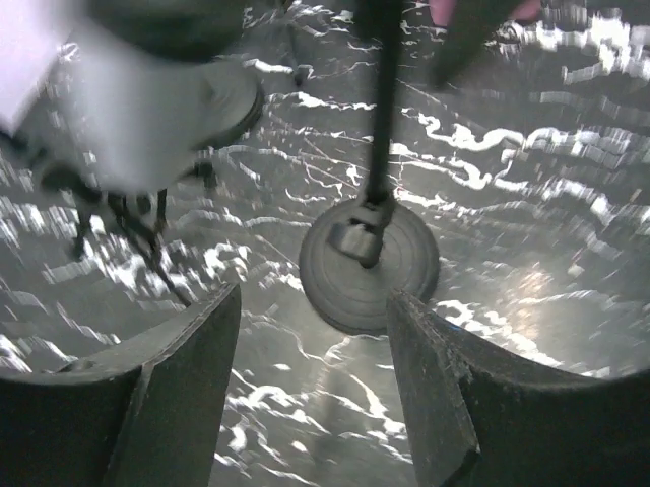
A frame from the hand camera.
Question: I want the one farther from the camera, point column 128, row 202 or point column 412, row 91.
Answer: Point column 412, row 91

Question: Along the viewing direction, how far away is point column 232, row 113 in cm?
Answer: 40.3 centimeters

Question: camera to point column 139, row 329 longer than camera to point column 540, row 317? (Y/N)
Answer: Y

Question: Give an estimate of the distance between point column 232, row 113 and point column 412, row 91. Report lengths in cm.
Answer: 18.4 centimeters

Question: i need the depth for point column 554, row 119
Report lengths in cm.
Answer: 36.3 centimeters

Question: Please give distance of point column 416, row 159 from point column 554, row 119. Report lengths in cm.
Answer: 13.1 centimeters

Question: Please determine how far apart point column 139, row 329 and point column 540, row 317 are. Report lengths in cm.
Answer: 33.2 centimeters

